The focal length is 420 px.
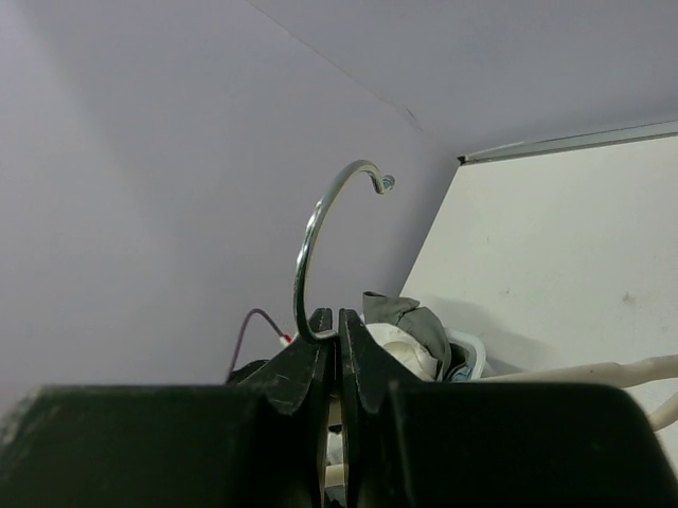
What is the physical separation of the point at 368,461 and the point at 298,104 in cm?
89.0

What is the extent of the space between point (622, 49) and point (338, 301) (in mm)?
674

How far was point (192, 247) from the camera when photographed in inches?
31.84

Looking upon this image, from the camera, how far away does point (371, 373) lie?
0.273ft

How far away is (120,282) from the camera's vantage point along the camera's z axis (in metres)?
0.760

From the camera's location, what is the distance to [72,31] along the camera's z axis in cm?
69.6

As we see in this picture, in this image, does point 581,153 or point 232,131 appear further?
point 232,131

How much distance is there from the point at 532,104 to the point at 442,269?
14.02 inches

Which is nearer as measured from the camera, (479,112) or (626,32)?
(626,32)

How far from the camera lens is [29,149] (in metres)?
0.685

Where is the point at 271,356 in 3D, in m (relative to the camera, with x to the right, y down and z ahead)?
(-0.141, 0.224, 0.903)

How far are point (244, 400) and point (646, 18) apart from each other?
2.169ft

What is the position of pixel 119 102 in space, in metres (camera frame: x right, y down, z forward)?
(-0.386, -0.267, 0.734)

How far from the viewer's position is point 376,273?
0.996 meters

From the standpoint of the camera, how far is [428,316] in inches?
26.07

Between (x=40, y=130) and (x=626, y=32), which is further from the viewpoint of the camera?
(x=40, y=130)

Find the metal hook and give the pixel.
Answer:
(316,223)

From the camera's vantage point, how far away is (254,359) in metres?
0.882
